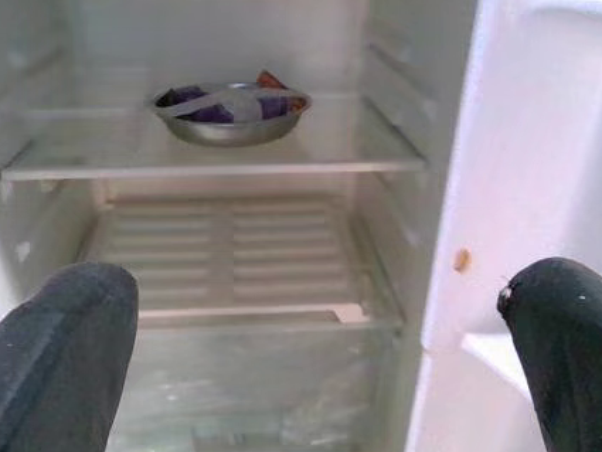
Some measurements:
Going straight from the metal bowl at pixel <230, 112> to the surface at <582, 72> covers 13.3 in.
Along the camera's viewing axis, the surface at <105, 367> is 3.3 in out.
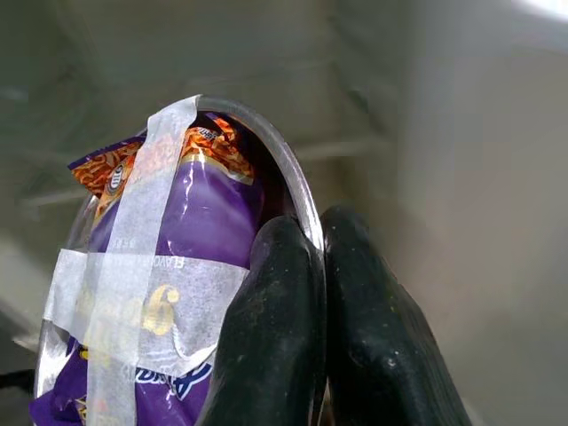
Going straight from the purple snack packet at pixel <211, 217> to the surface at <157, 169> covers 1.2 in.
Along the camera's viewing axis, the purple snack packet at pixel <211, 217> is 4.5 in out.
